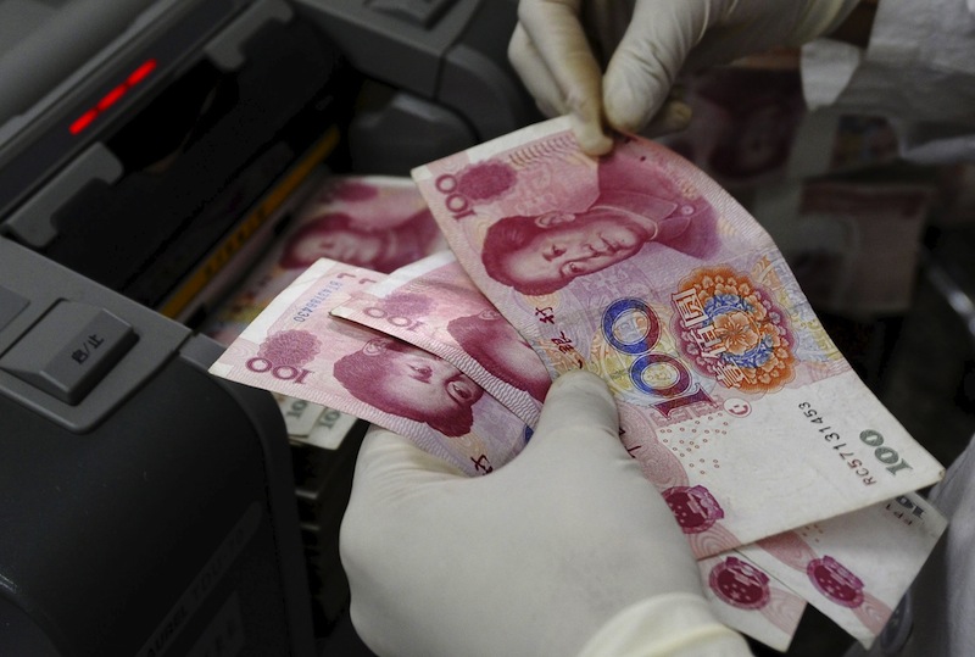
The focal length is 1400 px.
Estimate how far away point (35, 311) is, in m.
0.376
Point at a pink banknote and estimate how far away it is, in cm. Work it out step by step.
Location: (756, 613)
Opposite edges: (371, 287), (892, 608)
Span in pixels = sqrt((892 - 371)^2 + (608 - 287)^2) = 612 px
Real span ≈ 16.5 cm
Depth = focal length * real span / span in pixels = 1400 * 16.5 / 612 = 37.7 cm
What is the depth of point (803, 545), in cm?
37.2
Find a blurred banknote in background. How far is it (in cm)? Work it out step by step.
Location: (340, 237)
Opposite edges: (201, 329), (418, 195)
Span in pixels = sqrt((418 - 201)^2 + (329 - 195)^2) = 255 px
Real span ≈ 9.2 cm
Depth = focal length * real span / span in pixels = 1400 * 9.2 / 255 = 50.5 cm
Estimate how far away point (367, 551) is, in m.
0.349
